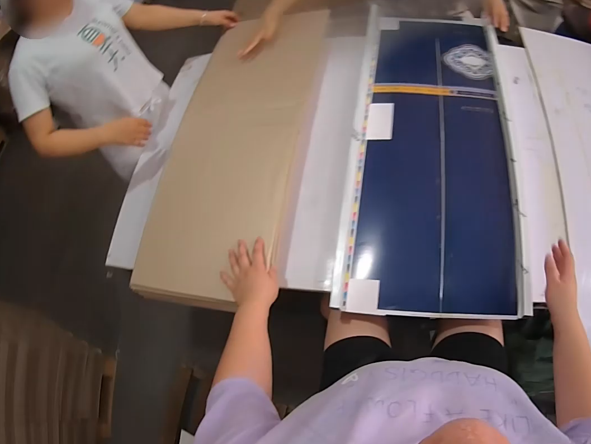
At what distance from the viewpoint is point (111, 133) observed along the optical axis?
82.6cm

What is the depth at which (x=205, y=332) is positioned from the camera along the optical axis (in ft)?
4.41

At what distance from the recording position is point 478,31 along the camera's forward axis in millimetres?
901

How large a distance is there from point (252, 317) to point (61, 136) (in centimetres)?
82.6

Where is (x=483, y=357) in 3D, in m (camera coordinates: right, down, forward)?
(0.640, 0.477, 1.000)

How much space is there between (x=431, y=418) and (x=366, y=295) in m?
0.40

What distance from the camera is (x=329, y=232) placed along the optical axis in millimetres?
752

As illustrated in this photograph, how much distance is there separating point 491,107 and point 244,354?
83.5 cm

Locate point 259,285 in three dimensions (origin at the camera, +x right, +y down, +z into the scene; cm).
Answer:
(-6.9, 11.7, 63.0)

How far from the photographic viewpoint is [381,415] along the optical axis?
277 mm

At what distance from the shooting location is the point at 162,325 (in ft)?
4.71

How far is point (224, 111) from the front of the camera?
890mm

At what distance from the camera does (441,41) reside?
2.912 ft

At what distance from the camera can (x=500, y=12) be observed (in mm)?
755

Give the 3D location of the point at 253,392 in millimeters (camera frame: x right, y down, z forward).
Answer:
(-71, 246, 458)

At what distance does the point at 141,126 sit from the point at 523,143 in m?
0.98
